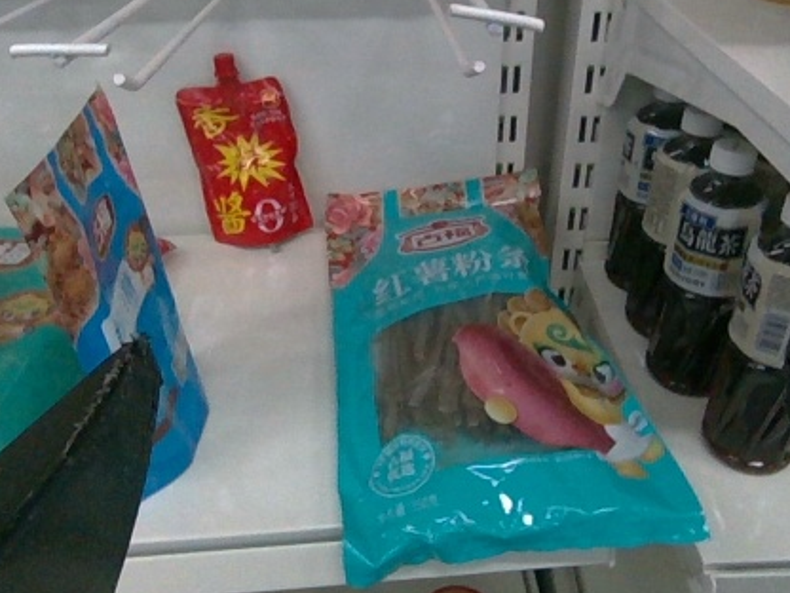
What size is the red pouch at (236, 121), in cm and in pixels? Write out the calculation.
Physical span ≈ 17.8 cm
Endpoints: (218, 54), (271, 244)
Span in the image = √((271 - 218)² + (244 - 54)²) = 197 px
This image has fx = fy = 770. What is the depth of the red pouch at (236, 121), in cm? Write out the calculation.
Depth = focal length × physical span / span in the image = 770 × 17.8 / 197 = 69.6 cm
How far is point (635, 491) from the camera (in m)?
0.43
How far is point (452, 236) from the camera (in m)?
0.65
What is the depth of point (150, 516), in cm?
45.8
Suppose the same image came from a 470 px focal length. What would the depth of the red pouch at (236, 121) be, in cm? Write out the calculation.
Depth = focal length × physical span / span in the image = 470 × 17.8 / 197 = 42.5 cm
